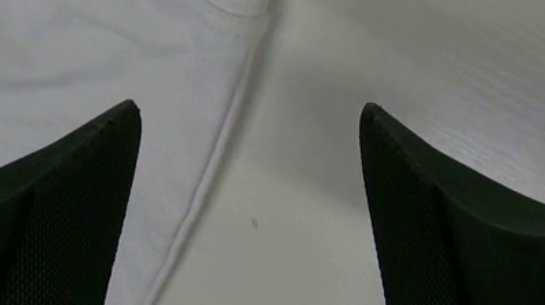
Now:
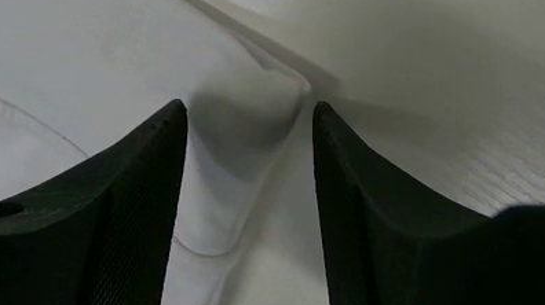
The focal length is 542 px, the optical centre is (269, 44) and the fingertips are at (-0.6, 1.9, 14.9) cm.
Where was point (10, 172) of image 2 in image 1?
out of view
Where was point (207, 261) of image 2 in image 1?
[243, 22]
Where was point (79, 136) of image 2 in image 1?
out of view
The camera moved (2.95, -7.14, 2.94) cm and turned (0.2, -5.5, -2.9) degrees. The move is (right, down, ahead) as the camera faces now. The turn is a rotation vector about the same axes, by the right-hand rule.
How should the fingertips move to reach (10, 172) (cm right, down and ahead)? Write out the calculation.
Same point in image 1: out of view, so can't triangulate
Depth by eye: about 20.1 cm
Right of the camera = (x - centre x) * depth / focal length = (10 - 269) * 20.1 / 542 = -9.6 cm
Down from the camera = (y - centre y) * depth / focal length = (172 - 44) * 20.1 / 542 = 4.7 cm
From the fingertips = (right, down, depth) - fingertips = (-9.6, 4.7, 20.1) - (-0.6, 1.9, 14.9) = (-9.0, 2.8, 5.2) cm
Is that point where the fingertips would close? no
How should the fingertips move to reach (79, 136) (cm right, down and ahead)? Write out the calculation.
Same point in image 1: out of view, so can't triangulate
Depth by eye: about 18.2 cm
Right of the camera = (x - centre x) * depth / focal length = (79 - 269) * 18.2 / 542 = -6.4 cm
Down from the camera = (y - centre y) * depth / focal length = (136 - 44) * 18.2 / 542 = 3.1 cm
From the fingertips = (right, down, depth) - fingertips = (-6.4, 3.1, 18.2) - (-0.6, 1.9, 14.9) = (-5.8, 1.2, 3.3) cm
Is that point where the fingertips would close? no
